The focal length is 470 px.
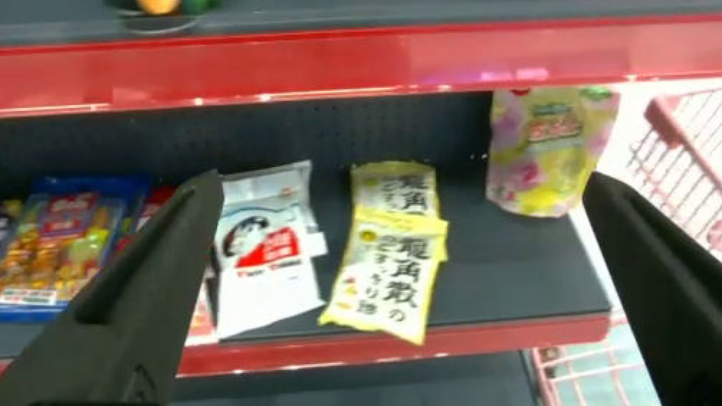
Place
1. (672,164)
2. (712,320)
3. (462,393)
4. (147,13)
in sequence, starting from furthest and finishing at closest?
1. (462,393)
2. (672,164)
3. (147,13)
4. (712,320)

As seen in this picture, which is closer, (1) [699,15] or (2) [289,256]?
(1) [699,15]

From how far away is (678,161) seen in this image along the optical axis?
21.41 inches

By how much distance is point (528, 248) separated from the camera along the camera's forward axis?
2.219 ft

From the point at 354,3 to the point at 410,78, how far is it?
58mm

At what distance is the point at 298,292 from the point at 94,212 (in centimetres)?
33.1

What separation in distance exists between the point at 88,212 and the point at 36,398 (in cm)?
71.8

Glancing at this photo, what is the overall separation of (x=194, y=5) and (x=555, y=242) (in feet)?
1.901

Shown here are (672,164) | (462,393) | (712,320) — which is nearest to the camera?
(712,320)

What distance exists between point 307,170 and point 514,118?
31.8 cm

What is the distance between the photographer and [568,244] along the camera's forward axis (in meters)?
0.680

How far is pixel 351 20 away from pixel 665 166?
478 millimetres

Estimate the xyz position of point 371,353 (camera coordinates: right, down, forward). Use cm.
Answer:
(1.4, 19.1, 60.1)

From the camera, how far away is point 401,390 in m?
0.919

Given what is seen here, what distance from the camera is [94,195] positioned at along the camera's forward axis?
0.710 metres

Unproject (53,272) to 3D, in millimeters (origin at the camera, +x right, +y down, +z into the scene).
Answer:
(-405, 93, 629)

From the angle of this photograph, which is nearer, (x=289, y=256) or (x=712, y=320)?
(x=712, y=320)

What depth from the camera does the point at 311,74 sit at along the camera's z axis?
290mm

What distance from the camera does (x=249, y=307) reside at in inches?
23.77

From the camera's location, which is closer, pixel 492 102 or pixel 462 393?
pixel 492 102

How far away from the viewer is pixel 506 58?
29.2 cm

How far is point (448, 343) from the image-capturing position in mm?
616

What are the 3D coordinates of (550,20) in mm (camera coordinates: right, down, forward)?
(115, -110, 286)
